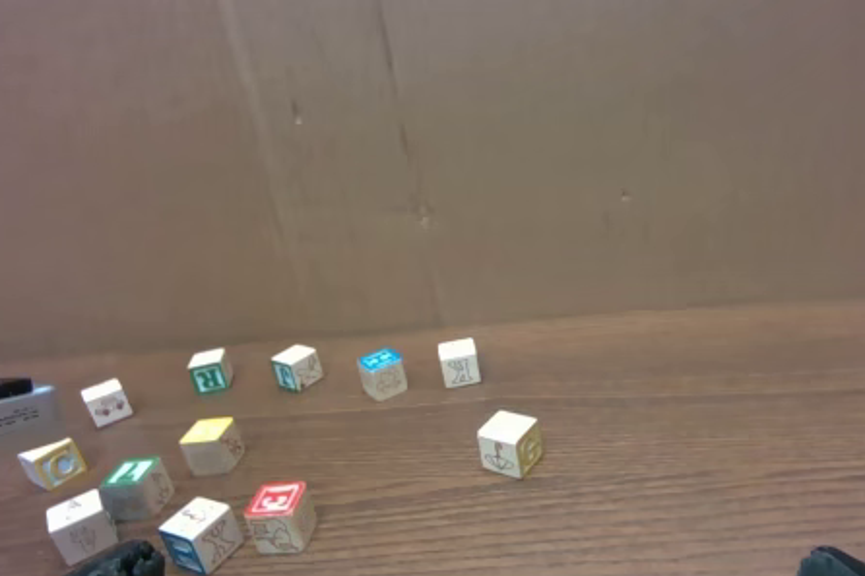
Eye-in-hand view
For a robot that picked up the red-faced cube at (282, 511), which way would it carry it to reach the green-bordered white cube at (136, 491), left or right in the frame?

left

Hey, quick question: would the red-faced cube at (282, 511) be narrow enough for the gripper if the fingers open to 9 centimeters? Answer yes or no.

Yes

